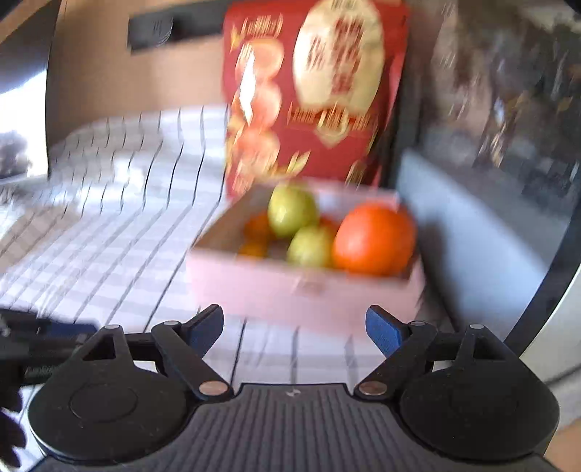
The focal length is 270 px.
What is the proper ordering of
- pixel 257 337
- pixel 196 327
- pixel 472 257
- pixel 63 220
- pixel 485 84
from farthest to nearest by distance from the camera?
pixel 63 220 → pixel 485 84 → pixel 257 337 → pixel 472 257 → pixel 196 327

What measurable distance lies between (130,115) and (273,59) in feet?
1.11

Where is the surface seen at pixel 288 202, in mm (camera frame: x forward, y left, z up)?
(287, 5, 44)

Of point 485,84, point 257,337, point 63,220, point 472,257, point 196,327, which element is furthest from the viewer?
point 63,220

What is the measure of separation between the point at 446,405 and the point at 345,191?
1.095ft

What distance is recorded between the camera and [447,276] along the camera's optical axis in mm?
229

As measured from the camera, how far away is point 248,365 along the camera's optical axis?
20.4 cm

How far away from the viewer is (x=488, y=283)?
0.16 meters

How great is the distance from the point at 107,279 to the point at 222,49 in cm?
42.2

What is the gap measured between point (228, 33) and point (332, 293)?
0.41m

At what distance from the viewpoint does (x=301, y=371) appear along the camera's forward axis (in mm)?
202

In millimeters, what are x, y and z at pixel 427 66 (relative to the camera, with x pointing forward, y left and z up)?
(312, -207, 273)

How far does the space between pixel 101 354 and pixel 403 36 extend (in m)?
0.43

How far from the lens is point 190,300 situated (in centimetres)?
26.2

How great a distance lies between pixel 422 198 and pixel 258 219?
203mm

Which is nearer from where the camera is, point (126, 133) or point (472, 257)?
point (472, 257)

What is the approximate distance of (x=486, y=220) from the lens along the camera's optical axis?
173 millimetres

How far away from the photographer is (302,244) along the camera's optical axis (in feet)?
0.86

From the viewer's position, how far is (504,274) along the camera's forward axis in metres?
0.15

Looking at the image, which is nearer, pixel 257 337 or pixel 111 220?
pixel 257 337

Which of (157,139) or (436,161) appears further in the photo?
(157,139)

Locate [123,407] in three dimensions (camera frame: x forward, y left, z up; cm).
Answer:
(4.2, 3.6, -3.5)

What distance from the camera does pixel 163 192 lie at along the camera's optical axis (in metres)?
0.45
